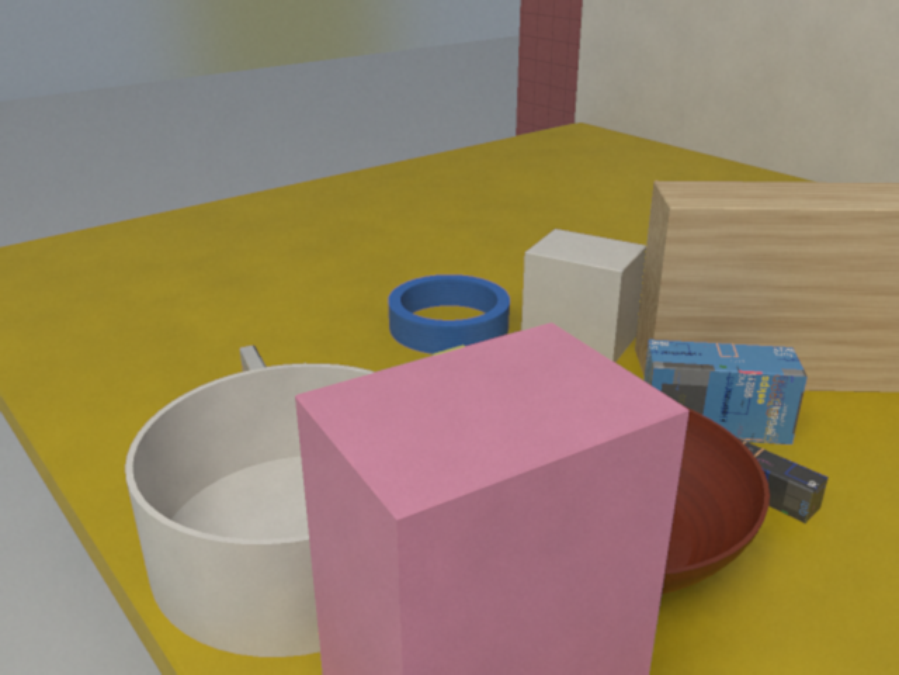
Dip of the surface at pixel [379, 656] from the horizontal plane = 90 degrees
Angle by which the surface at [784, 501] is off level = 90 degrees
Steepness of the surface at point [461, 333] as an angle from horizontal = 90 degrees
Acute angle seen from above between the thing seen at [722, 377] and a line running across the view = 7 degrees
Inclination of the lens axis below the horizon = 28 degrees
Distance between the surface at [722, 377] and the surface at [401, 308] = 246 mm
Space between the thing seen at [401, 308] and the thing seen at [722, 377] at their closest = 127 mm
